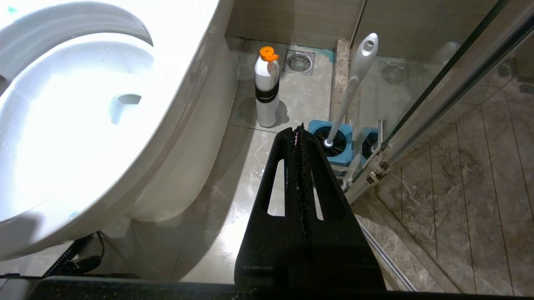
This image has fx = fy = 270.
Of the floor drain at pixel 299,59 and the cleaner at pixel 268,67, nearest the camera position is the cleaner.
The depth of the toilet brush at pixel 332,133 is 21.5 inches.
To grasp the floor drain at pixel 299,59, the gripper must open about 3.7 inches.
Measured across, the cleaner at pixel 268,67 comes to 2.3 inches.
